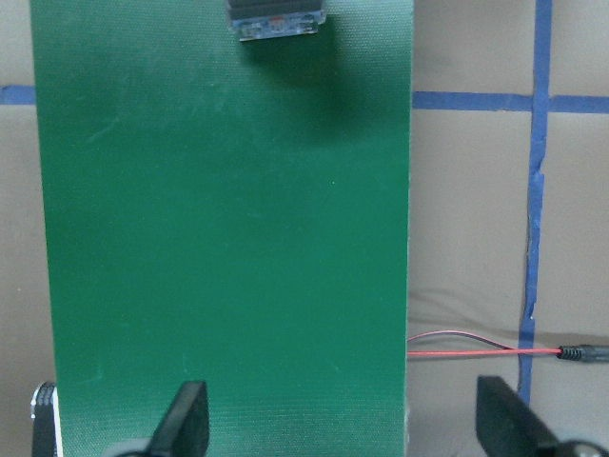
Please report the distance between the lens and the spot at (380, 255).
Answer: approximately 187 millimetres
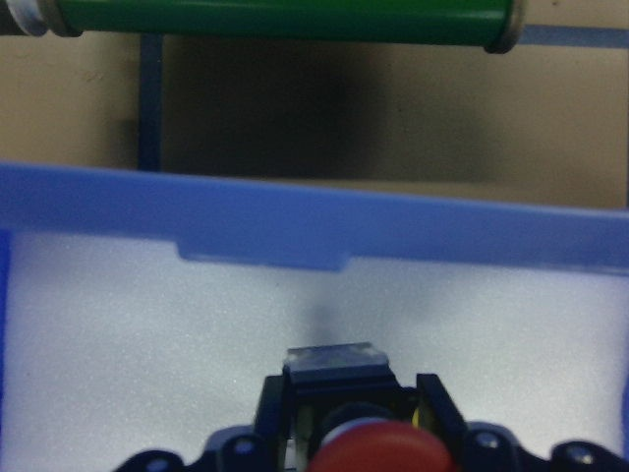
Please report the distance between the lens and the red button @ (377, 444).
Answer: approximately 118 millimetres
